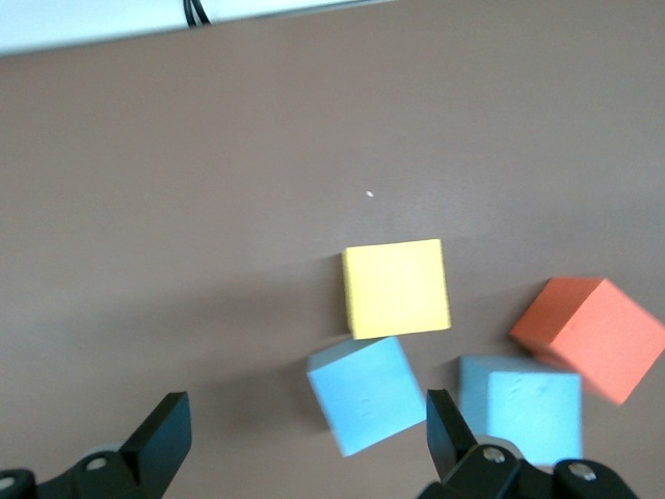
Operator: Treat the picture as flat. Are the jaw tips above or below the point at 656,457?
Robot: In the picture, the jaw tips are above the point at 656,457.
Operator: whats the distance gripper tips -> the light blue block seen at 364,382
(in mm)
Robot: Something like 106 mm.
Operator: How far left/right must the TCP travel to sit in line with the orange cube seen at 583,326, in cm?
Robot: Something like 17.7 cm right.
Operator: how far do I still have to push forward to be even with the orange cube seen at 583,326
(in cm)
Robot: Something like 10.0 cm.
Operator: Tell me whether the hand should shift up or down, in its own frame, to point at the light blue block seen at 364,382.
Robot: Move down.
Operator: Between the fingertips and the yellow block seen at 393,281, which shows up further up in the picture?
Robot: The yellow block seen at 393,281 is further up in the picture.
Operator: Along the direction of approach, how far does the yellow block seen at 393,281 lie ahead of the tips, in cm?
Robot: 10.2 cm from the fingertips.
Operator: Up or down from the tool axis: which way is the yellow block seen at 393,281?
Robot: The gripper should go up.
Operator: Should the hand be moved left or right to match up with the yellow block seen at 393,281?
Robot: From what I can see, right.
